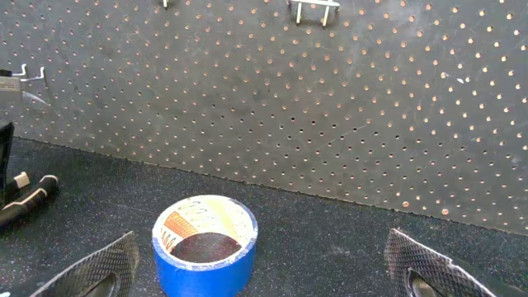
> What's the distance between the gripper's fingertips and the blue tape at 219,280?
0.134 meters.
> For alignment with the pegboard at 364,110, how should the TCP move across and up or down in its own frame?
Right 0.116 meters, down 0.035 meters.
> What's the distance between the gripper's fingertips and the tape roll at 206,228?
0.200 meters.
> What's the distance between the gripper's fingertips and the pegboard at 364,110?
0.262 meters.
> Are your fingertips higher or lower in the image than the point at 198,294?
Higher.
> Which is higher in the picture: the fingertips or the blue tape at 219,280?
The fingertips.
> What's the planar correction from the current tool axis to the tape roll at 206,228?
Left 0.061 meters, down 0.132 meters.
